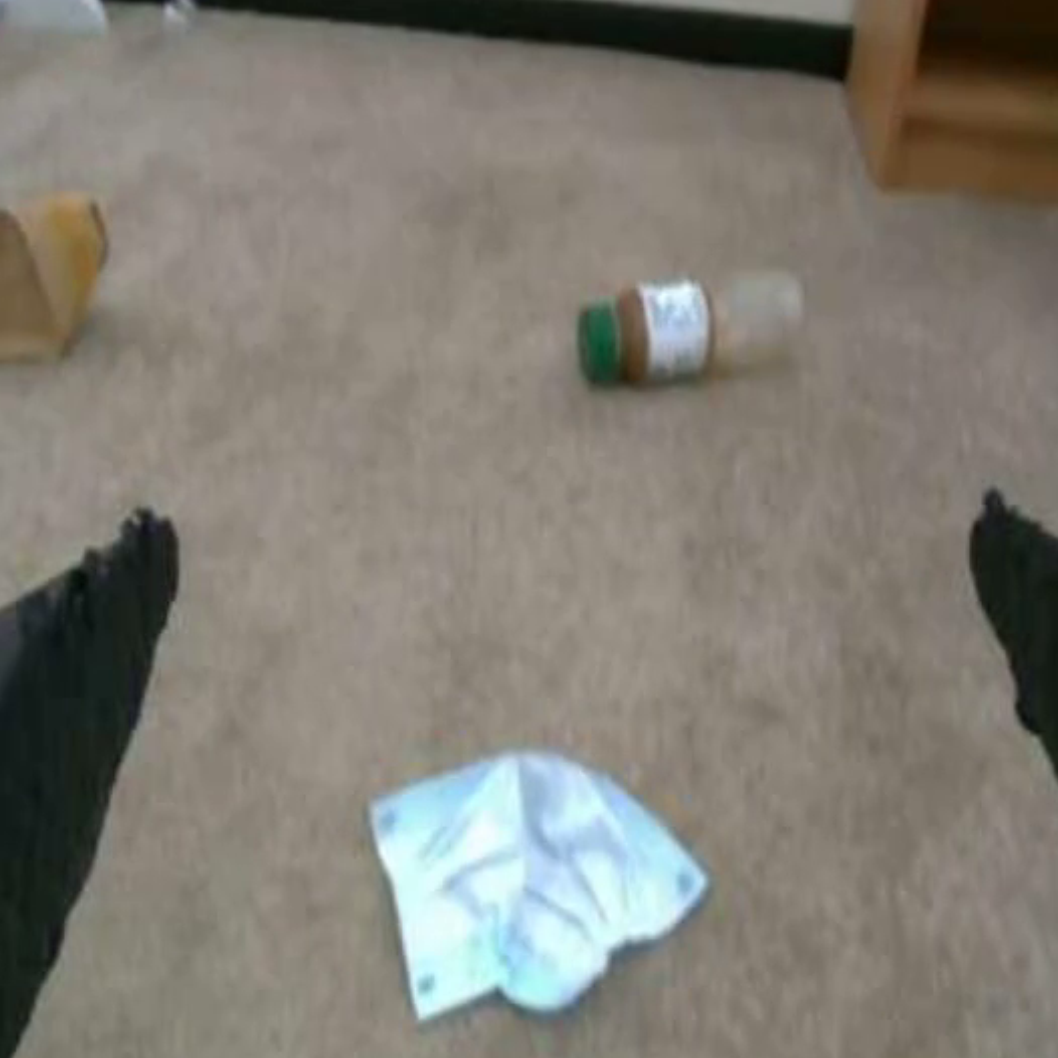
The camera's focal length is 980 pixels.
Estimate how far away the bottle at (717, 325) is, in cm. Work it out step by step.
Physical size: about 17.3 cm
Opposite edges: (577, 340), (801, 317)
Size in the image = sqrt((801 - 577)^2 + (340 - 317)^2) = 225 px
Depth = focal length * physical size / size in the image = 980 * 17.3 / 225 = 75.4 cm
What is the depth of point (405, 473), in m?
0.636
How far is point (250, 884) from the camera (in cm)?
42.4
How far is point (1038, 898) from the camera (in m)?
0.432
